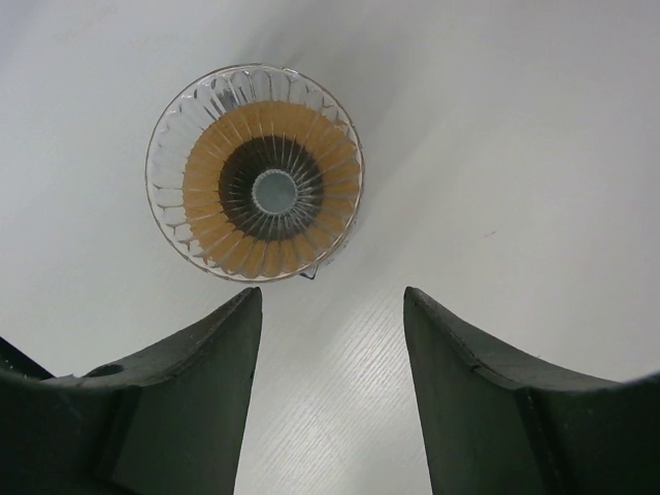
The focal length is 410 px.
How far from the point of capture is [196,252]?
19.0 cm

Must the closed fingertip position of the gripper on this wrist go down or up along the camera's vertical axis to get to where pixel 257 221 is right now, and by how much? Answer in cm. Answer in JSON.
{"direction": "up", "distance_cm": 3.3}

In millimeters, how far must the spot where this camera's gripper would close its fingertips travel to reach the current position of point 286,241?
82

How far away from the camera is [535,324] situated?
33.2cm

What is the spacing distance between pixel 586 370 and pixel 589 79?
0.799ft

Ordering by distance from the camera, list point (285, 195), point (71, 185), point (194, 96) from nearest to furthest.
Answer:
point (194, 96) → point (285, 195) → point (71, 185)

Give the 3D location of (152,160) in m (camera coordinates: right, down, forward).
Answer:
(-0.078, -0.039, 0.172)

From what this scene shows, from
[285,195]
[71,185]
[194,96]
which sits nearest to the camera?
[194,96]

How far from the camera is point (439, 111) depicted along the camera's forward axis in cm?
33.2

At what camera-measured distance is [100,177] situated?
12.85 inches

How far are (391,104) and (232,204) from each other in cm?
17.5

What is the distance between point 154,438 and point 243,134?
0.616ft

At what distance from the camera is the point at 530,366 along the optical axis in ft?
0.25

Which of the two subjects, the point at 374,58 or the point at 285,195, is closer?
the point at 285,195

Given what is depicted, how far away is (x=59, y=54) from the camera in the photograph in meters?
0.33

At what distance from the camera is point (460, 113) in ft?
1.09

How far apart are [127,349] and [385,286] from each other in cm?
21.7

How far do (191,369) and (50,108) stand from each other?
0.35 meters

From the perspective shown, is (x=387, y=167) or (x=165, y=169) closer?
(x=165, y=169)

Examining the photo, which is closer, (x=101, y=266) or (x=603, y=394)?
(x=603, y=394)

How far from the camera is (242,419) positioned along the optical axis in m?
0.12

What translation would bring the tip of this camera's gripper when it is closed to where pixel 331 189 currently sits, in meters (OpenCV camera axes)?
(-0.001, -0.050, 0.068)

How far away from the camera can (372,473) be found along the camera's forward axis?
0.33 m

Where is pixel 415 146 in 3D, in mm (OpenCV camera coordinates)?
(66, -85, 331)

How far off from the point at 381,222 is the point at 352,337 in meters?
0.10

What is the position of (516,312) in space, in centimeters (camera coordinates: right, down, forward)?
(15.0, 5.2, 33.2)

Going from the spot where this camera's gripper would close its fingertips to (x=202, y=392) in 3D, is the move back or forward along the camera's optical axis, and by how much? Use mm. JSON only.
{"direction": "back", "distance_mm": 66}
